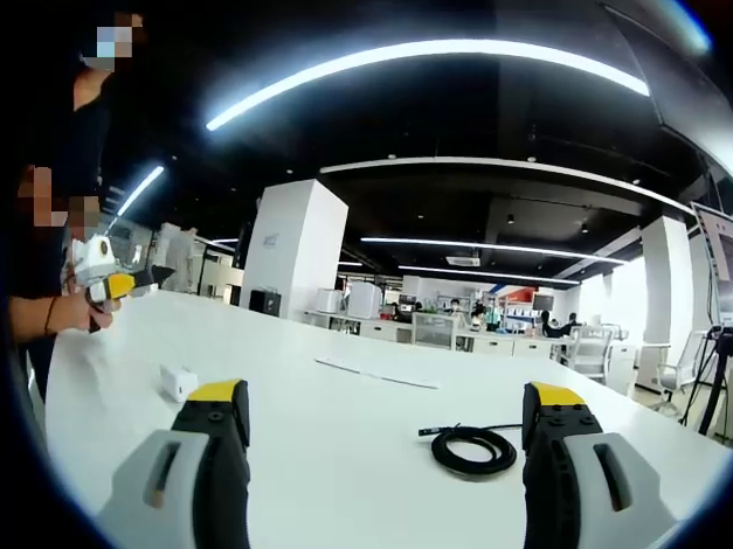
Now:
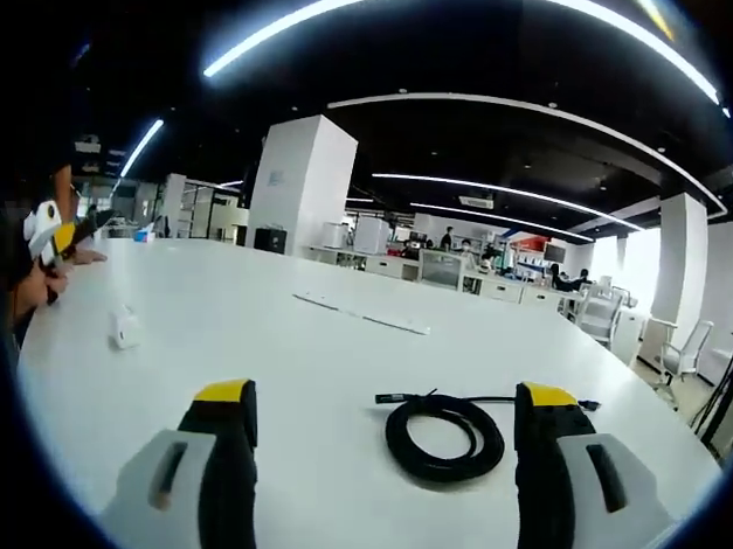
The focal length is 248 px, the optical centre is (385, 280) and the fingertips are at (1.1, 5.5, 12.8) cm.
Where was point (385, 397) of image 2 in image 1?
[426, 431]
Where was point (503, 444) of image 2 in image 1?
[515, 452]
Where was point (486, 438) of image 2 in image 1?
[503, 452]
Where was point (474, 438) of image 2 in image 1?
[494, 453]
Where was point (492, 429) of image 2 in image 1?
[507, 445]
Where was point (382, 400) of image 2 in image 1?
[424, 433]
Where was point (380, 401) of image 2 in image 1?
[423, 434]
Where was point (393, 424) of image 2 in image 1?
[438, 447]
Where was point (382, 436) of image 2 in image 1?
[430, 456]
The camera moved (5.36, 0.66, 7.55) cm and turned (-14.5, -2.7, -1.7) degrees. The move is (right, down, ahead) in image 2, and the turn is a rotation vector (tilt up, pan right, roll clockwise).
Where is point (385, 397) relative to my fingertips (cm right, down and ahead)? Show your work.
Same point in image 1: (426, 431)
Lens distortion: too large to triangulate
Depth ≈ 18.8 cm
Right of the camera ≈ -0.1 cm
Down from the camera ≈ 9.7 cm
Offset = (right, down, depth) − fingertips = (-0.1, 9.7, 18.8) − (1.1, 5.5, 12.8) = (-1.2, 4.2, 6.0) cm
If I closed now, would that point be between the fingertips? no
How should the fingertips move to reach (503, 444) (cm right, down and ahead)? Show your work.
Same point in image 1: (515, 452)
Lens distortion: too large to triangulate
Depth ≈ 14.0 cm
Right of the camera ≈ 8.8 cm
Down from the camera ≈ 12.4 cm
Offset = (right, down, depth) − fingertips = (8.8, 12.4, 14.0) − (1.1, 5.5, 12.8) = (7.7, 6.9, 1.2) cm
If I closed now, would that point be between the fingertips? no
